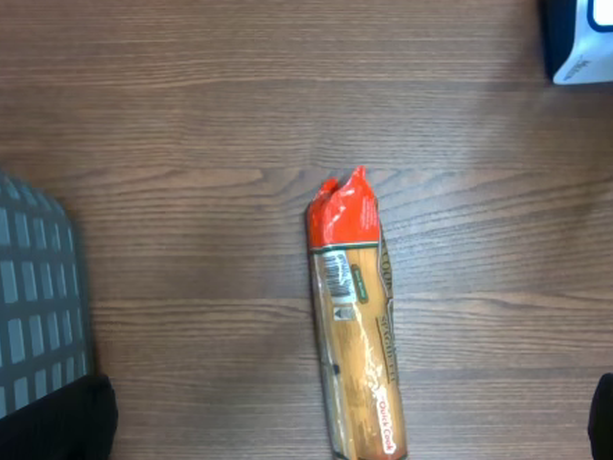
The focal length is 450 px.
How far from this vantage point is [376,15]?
45.0 centimetres

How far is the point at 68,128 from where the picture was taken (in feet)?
1.462

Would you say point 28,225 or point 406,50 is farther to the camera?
point 406,50

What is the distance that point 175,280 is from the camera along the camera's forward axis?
1.411ft

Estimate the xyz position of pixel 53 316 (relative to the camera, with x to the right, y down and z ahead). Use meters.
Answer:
(-0.179, 0.061, 0.334)

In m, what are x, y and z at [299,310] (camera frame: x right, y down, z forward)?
(-0.006, 0.076, 0.425)

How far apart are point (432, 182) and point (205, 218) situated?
0.221 m

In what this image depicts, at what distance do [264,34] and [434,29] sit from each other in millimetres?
169

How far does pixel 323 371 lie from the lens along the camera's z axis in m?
0.407

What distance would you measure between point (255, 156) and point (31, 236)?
0.643ft

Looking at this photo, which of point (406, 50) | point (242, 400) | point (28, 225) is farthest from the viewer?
point (406, 50)

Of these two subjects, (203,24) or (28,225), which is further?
(203,24)

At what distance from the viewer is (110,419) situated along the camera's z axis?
0.099 m

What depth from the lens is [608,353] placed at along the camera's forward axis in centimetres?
41.4

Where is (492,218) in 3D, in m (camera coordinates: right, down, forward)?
(0.183, -0.011, 0.429)

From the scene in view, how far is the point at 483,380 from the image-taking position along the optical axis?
415mm

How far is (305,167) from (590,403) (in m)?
0.372

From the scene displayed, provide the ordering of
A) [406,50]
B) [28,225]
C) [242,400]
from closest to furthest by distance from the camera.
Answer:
[28,225] < [242,400] < [406,50]

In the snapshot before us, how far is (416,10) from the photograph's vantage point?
1.475 ft

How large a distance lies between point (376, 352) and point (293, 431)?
11.8 centimetres

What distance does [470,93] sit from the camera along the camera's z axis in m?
0.441

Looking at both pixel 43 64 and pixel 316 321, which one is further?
pixel 43 64

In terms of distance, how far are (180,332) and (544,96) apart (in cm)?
42.5
